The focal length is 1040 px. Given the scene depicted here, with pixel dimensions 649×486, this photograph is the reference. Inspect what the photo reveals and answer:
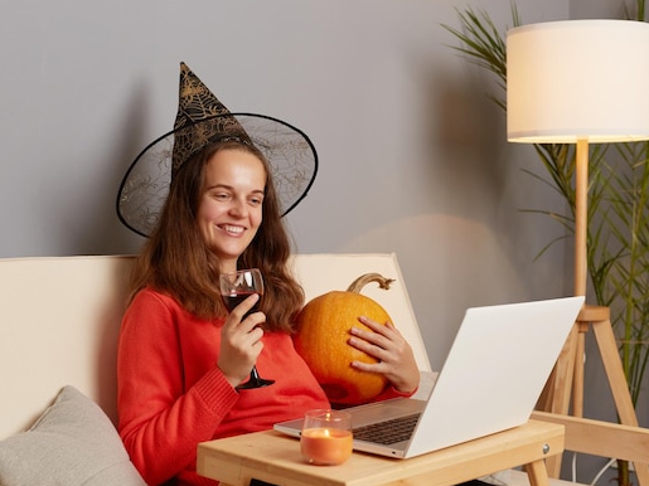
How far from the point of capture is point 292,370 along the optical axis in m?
1.95

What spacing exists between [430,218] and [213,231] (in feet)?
4.43

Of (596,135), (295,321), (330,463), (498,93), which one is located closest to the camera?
(330,463)

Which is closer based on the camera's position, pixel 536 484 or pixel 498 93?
pixel 536 484

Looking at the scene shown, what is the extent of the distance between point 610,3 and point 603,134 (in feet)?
3.51

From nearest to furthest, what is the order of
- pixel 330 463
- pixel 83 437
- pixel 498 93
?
pixel 330 463 < pixel 83 437 < pixel 498 93

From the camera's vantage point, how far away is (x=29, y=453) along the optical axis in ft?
5.18

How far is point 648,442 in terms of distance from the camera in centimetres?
200

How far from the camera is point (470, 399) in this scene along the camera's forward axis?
4.93ft

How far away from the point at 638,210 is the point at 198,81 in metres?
1.90

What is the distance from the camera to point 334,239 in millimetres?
2906

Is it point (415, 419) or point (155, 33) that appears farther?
point (155, 33)

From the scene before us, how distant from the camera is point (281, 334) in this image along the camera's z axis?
2.03 m

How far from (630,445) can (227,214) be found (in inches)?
35.7

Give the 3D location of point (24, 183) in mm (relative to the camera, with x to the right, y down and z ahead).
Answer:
(-615, -123, 2129)

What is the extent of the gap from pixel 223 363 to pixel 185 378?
189 millimetres

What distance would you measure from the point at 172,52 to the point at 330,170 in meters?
0.65

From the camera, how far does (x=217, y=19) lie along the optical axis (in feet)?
8.33

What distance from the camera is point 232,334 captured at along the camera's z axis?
5.48 feet

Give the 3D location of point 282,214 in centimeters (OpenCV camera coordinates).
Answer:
(-9, -6, 225)

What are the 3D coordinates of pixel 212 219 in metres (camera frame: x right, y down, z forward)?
(-0.22, -0.05, 2.01)

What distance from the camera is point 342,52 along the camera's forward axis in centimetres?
291

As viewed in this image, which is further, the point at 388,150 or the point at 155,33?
the point at 388,150
